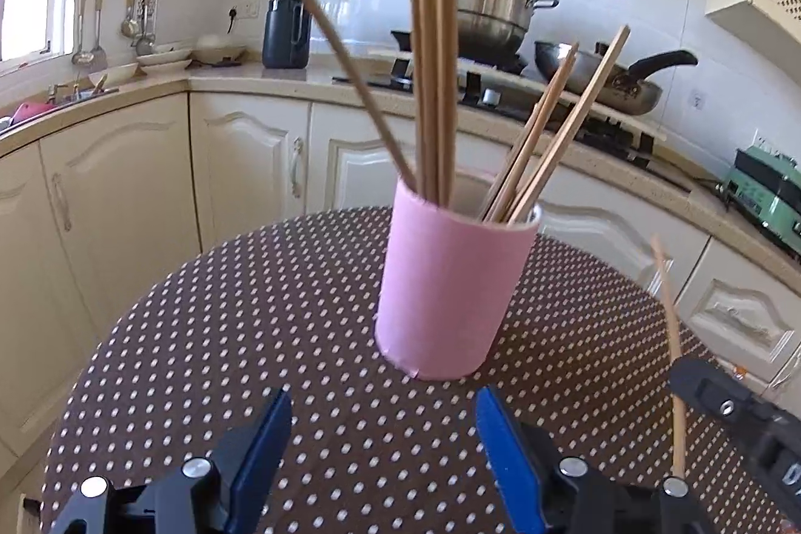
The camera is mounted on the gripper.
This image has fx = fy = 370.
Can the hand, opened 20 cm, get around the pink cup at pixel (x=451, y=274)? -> yes
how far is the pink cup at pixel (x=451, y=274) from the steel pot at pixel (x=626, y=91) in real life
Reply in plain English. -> Around 69.4 cm.
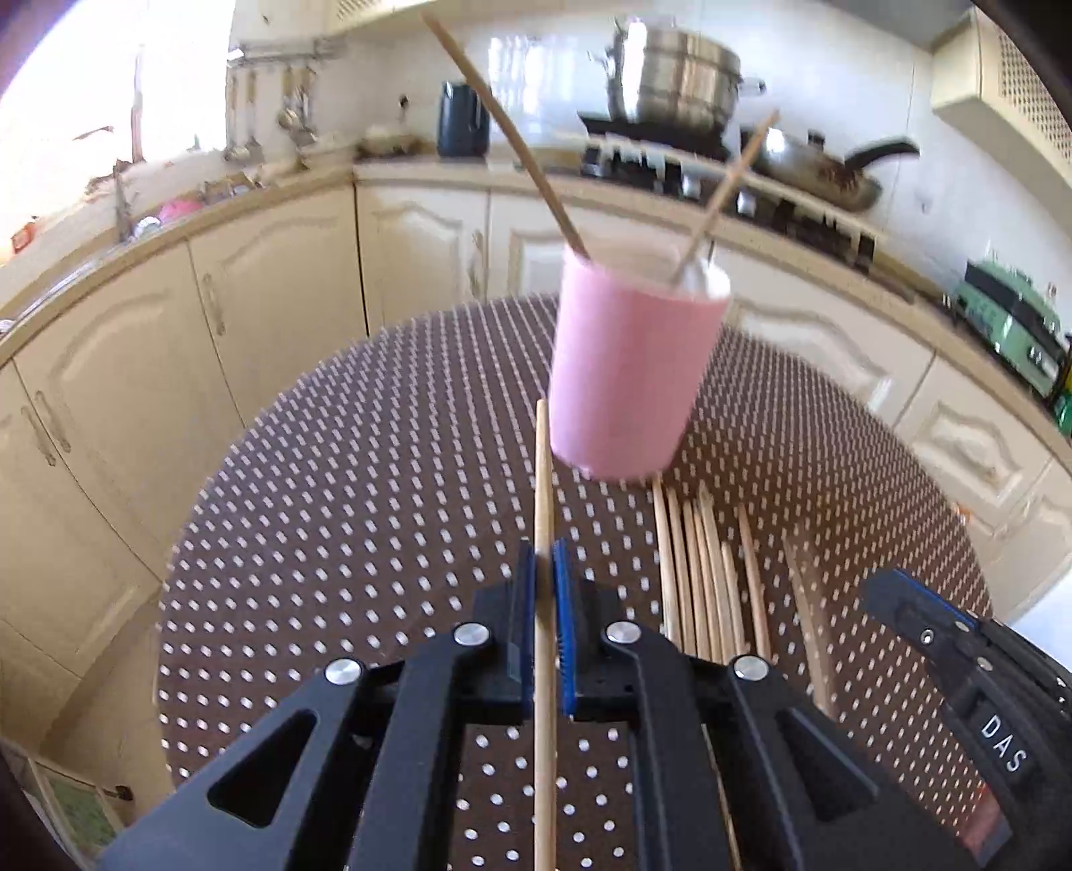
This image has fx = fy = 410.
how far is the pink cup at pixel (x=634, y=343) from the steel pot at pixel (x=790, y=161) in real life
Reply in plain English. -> Around 69.1 cm.
